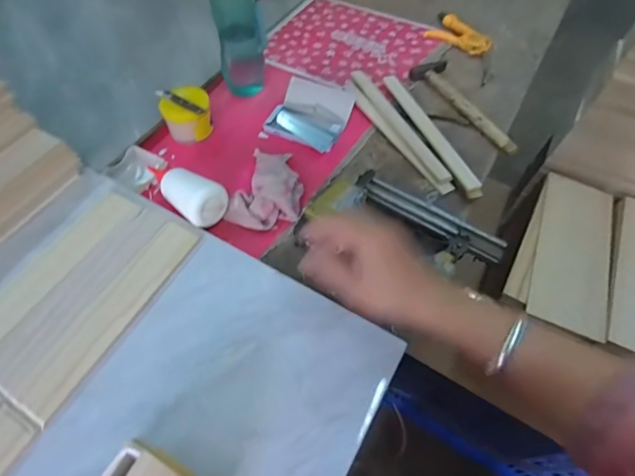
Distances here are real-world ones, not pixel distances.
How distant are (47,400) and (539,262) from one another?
26.50 inches

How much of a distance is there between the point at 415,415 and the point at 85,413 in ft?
2.84

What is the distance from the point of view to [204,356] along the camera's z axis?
433mm

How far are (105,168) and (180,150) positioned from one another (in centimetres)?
12.3

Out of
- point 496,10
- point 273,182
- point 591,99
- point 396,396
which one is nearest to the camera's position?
point 273,182

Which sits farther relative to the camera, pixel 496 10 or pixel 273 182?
pixel 496 10

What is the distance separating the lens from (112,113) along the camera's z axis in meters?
0.65

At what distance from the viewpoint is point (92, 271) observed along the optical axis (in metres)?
0.48

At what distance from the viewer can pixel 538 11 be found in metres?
0.86

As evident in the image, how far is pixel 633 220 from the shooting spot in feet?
2.22

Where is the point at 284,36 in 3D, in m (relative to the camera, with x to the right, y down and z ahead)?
(-0.073, -0.430, 0.826)

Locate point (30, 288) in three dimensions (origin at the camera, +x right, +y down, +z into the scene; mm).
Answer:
(-368, 65, 466)

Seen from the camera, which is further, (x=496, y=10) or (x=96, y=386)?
(x=496, y=10)

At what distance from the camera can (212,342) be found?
17.31 inches

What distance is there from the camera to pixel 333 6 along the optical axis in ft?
2.94

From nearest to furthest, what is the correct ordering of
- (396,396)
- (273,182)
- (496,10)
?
(273,182)
(496,10)
(396,396)

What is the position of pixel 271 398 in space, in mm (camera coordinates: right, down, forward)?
(-51, 172, 414)

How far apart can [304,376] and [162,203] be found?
0.33 m

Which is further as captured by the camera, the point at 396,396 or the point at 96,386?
the point at 396,396

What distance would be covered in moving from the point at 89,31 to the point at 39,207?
1.565ft

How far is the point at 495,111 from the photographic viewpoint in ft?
2.35

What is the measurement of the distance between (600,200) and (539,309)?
268mm

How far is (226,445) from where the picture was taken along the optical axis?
1.276 feet
